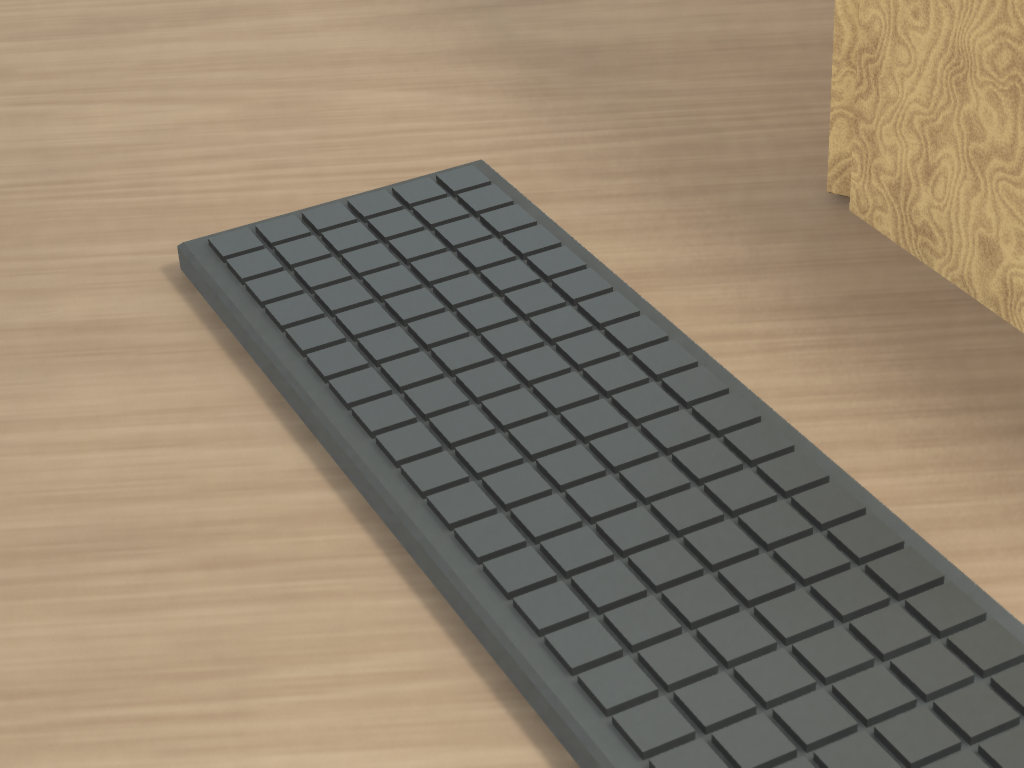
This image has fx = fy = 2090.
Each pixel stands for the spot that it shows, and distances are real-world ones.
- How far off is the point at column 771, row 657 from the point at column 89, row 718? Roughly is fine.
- 19 cm.
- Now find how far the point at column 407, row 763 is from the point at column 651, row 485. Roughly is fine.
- 12 cm.
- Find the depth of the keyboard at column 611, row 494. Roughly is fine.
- 64 cm.
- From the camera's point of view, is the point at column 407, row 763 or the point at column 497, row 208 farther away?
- The point at column 497, row 208.
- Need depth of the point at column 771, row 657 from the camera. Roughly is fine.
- 57 cm.
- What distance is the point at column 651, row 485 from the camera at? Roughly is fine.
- 64 cm.
